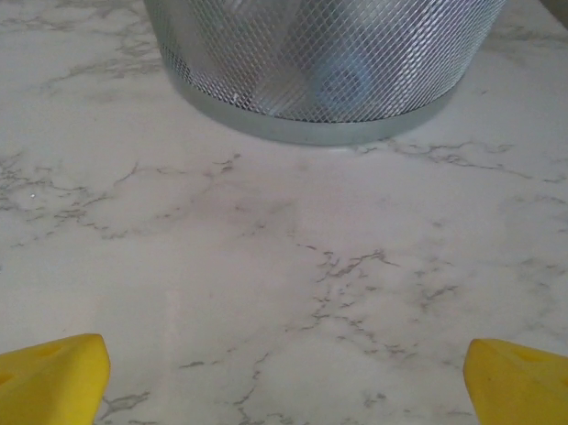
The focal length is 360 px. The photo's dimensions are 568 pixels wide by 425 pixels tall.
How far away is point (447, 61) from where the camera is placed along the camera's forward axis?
184mm

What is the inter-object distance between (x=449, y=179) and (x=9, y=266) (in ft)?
0.71

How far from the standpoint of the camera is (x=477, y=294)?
0.16 m

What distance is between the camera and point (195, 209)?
0.583 feet

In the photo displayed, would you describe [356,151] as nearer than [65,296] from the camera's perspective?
No

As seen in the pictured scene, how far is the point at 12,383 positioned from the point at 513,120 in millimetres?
267

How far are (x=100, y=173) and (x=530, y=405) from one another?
19.6cm

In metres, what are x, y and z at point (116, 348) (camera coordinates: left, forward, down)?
(0.065, 0.138, 0.053)

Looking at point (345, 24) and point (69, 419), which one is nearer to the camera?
point (69, 419)

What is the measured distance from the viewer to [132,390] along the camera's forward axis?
0.13 metres

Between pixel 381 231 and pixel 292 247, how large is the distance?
0.04 metres

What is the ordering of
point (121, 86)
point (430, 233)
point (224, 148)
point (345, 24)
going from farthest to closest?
1. point (121, 86)
2. point (224, 148)
3. point (430, 233)
4. point (345, 24)

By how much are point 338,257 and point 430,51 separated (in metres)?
0.11

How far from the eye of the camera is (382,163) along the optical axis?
20.0 cm

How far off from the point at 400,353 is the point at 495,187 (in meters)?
0.11

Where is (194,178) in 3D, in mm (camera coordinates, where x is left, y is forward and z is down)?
(46, 189, -18)

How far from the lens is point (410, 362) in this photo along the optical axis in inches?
5.48

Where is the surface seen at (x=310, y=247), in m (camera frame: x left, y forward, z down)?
(-0.012, 0.167, 0.016)

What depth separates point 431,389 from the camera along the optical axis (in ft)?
0.44

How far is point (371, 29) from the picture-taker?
154mm

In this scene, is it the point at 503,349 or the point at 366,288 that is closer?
the point at 503,349

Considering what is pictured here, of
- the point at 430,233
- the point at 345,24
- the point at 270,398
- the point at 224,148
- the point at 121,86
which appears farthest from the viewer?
the point at 121,86

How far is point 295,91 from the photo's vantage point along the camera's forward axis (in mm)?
181
